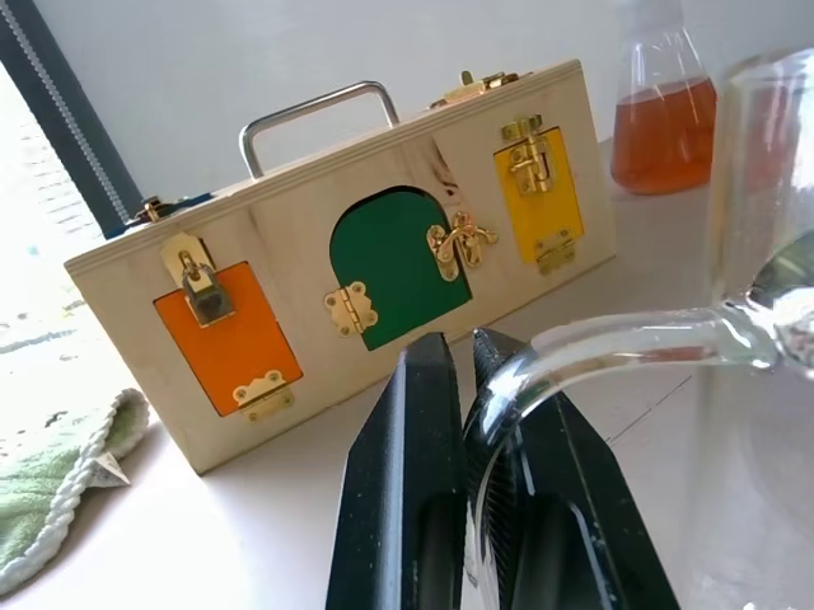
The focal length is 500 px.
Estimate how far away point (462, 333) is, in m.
0.310
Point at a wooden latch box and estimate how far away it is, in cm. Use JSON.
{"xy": [370, 306], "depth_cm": 28.3}
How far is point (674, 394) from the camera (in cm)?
20.5
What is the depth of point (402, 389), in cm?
7.4
